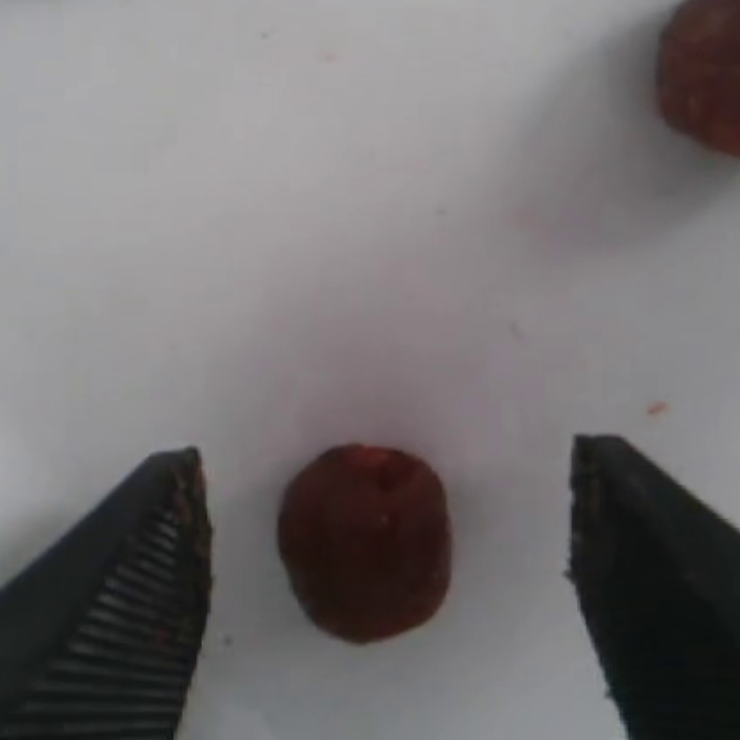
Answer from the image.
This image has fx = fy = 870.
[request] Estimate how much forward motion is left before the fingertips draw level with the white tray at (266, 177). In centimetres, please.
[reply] 2.3
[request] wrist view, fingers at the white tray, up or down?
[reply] up
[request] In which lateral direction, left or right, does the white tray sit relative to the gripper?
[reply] left
